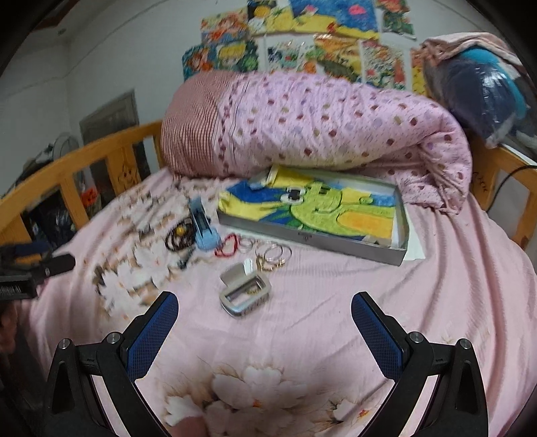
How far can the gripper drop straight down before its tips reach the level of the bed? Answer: 10.8 centimetres
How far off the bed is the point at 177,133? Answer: 17.0 centimetres
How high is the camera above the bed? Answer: 21.3 centimetres
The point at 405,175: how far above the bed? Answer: 6.4 centimetres
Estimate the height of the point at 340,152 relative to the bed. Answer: 11.0 centimetres
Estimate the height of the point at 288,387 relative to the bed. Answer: 0.0 centimetres
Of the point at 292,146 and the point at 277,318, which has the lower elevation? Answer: The point at 277,318
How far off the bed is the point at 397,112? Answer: 22.1 centimetres
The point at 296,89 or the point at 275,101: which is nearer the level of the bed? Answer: The point at 275,101
